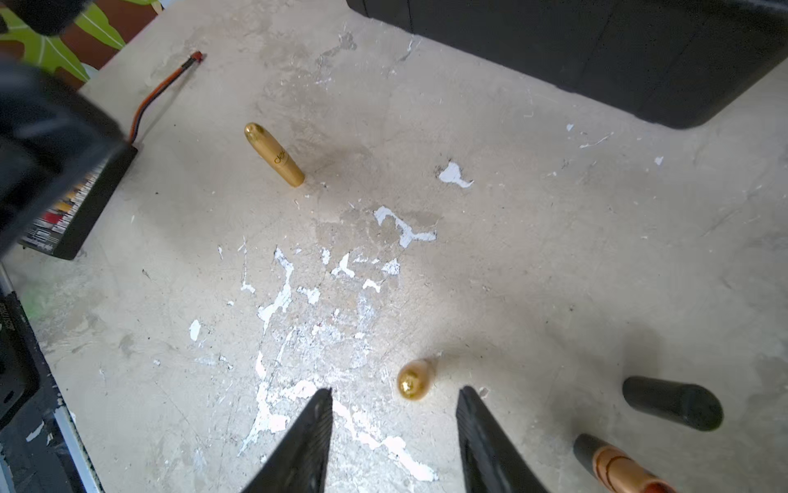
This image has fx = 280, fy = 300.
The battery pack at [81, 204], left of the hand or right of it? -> left
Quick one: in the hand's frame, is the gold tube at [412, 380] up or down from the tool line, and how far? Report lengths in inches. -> down: 1.4
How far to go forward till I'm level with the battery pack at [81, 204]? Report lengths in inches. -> 9.2
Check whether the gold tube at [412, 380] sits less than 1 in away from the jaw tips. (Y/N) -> N
